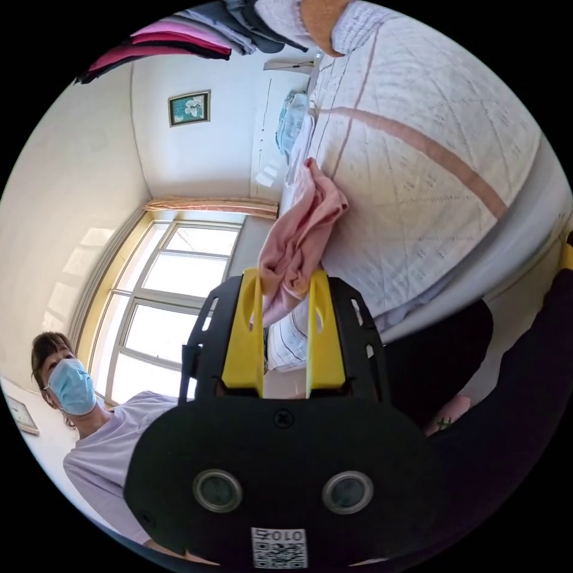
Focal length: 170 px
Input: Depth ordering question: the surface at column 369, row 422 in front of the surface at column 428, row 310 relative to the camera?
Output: yes
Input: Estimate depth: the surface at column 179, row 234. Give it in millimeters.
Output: 2075 millimeters
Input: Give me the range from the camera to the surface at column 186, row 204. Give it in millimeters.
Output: 1921 millimeters
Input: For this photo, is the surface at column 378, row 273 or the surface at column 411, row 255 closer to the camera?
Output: the surface at column 411, row 255
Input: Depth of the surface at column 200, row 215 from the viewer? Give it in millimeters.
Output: 2120 millimeters
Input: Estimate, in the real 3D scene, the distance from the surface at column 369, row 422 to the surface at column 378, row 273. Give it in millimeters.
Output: 120 millimeters
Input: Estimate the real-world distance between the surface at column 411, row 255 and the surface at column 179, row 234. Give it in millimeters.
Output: 2645 millimeters
